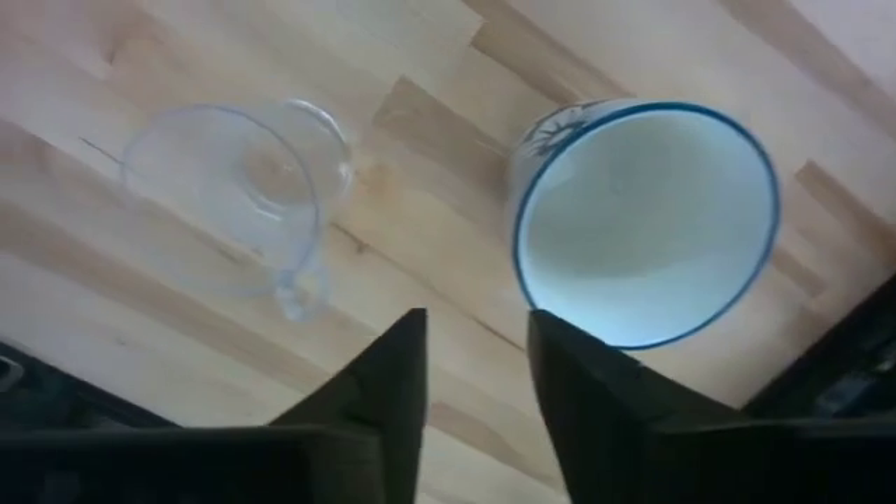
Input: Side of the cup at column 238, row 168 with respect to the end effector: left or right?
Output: left
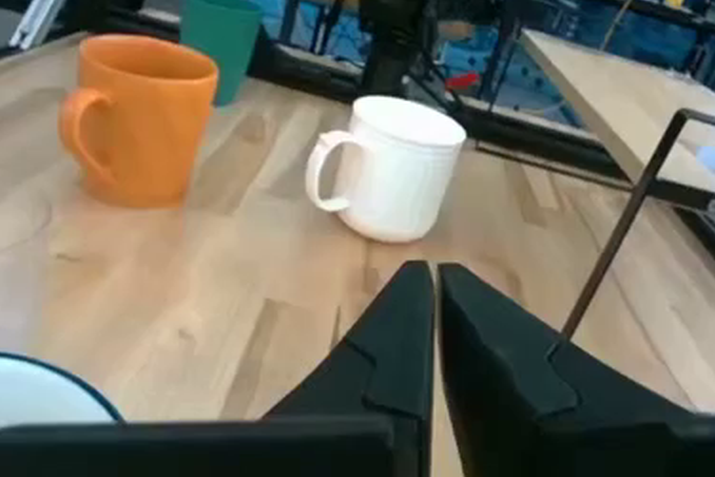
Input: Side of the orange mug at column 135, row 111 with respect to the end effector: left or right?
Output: left
